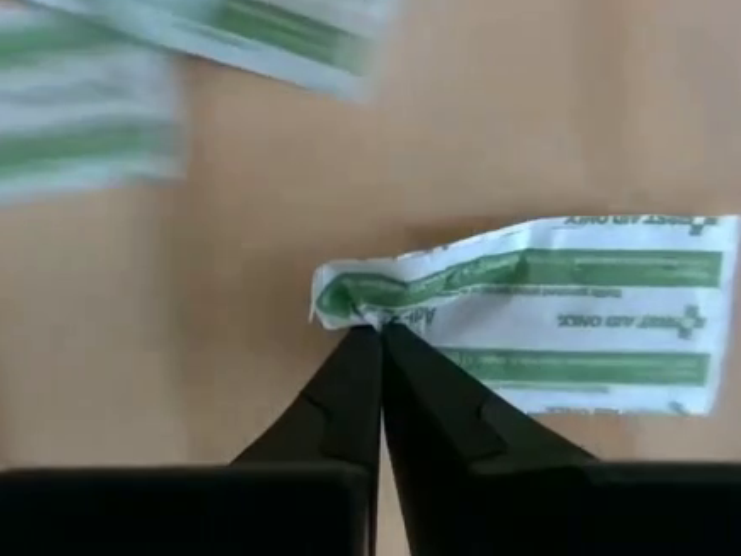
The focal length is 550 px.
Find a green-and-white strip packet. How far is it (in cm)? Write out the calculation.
Pixel: (573, 306)
Endpoints: (313, 310), (731, 315)
Apparent size = sqrt((731 - 313)**2 + (315 - 310)**2) = 418 px
Physical size ~ 8.3 cm
Depth = focal length * physical size / apparent size = 550 * 8.3 / 418 = 10.9 cm
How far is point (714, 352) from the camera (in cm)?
10.9
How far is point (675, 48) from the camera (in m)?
0.100
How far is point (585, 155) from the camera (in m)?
0.104
